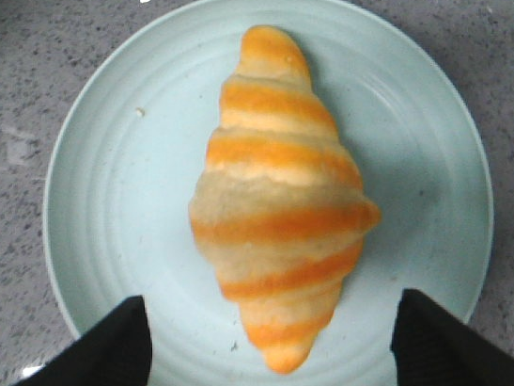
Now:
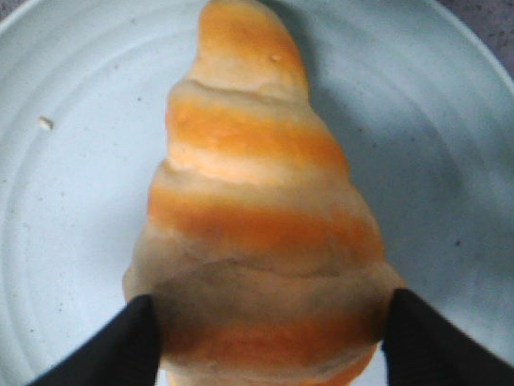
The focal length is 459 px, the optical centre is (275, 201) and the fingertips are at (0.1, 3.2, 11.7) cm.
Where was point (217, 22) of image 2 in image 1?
[253, 39]
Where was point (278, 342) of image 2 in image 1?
[288, 223]
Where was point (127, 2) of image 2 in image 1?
[197, 33]
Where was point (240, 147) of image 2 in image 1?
[265, 107]
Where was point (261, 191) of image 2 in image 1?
[278, 134]
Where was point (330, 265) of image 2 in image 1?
[322, 179]
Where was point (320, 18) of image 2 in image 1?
[320, 41]
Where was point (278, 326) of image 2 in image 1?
[289, 213]
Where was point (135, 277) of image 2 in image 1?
[197, 199]
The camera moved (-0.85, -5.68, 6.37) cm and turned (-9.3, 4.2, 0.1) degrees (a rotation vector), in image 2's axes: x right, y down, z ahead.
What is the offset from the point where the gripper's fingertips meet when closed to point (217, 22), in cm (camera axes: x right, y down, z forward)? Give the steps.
In image 1: (253, 39)
Lens distortion: small
Corrected for the turn = (253, 39) rotated by (9.3, -4.2, -0.1) degrees = (216, -52)
Disparity in y = -52 - 22 = -74 px
Pixels from centre = -52 - 201 = -253 px
Depth = (focal length * move down - pixels from centre * move ahead) / disparity = (459 * (-5.68) - (-253) * 6.37) / (-74) = (-2607.12 - (-1611.61)) / (-74) = -995.51 / (-74) = 13.5 cm
Right of the camera = (x - centre x) * depth / focal length = (217 - 275) * 13.5 / 459 = -1.7 cm
Down from the camera = (y - centre y) * depth / focal length = (22 - 201) * 13.5 / 459 = -5.3 cm
Offset = (right, down, depth) - fingertips = (-1.7, -5.3, 13.5) - (0.1, 3.2, 11.7) = (-1.8, -8.5, 1.8) cm
Is that point where the fingertips would close? no
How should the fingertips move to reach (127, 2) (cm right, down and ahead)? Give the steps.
In image 1: (197, 33)
Lens distortion: small
Corrected for the turn = (197, 33) rotated by (9.3, -4.2, -0.1) degrees = (154, -61)
Disparity in y = -61 - 2 = -63 px
Pixels from centre = -61 - 201 = -262 px
Depth = (focal length * move down - pixels from centre * move ahead) / disparity = (459 * (-5.68) - (-262) * 6.37) / (-63) = (-2607.12 - (-1668.94)) / (-63) = -938.18 / (-63) = 14.9 cm
Right of the camera = (x - centre x) * depth / focal length = (127 - 275) * 14.9 / 459 = -4.8 cm
Down from the camera = (y - centre y) * depth / focal length = (2 - 201) * 14.9 / 459 = -6.5 cm
Offset = (right, down, depth) - fingertips = (-4.8, -6.5, 14.9) - (0.1, 3.2, 11.7) = (-4.9, -9.7, 3.2) cm
Is that point where the fingertips would close? no
